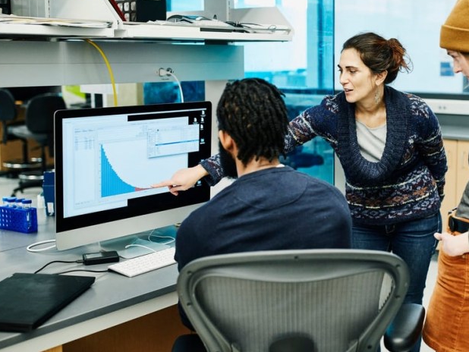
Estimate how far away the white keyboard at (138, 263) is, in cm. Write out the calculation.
Edges: (108, 269), (175, 249)
Real span ≈ 18.7 cm
Span in pixels = √((175 − 108)² + (269 − 249)²) = 70 px
Focal length ≈ 710 px
Distance = focal length × real span ÷ span in pixels = 710 × 18.7 ÷ 70 = 189.7 cm
